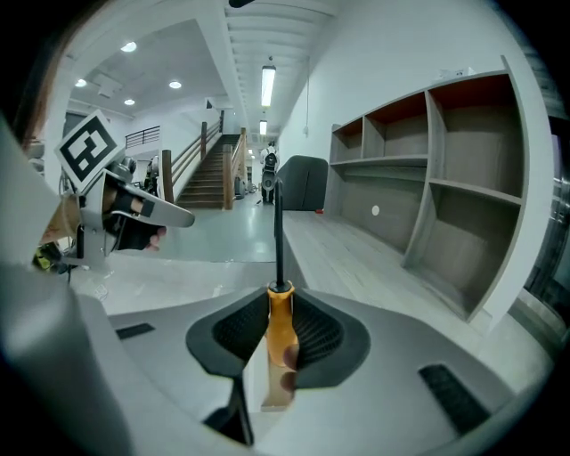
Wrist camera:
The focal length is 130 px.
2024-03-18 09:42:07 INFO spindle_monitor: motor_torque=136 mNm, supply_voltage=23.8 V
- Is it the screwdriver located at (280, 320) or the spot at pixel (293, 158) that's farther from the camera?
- The spot at pixel (293, 158).
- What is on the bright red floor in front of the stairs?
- The floor isn't red; it's grey-green.
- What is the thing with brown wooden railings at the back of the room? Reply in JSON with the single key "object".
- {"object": "staircase"}
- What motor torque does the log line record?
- The log line records a motor torque of 136 mNm.
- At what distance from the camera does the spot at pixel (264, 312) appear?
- 9.6 cm.
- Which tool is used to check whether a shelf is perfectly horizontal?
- A spirit level
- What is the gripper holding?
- A screwdriver
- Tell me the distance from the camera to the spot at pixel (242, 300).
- 8.2 cm.
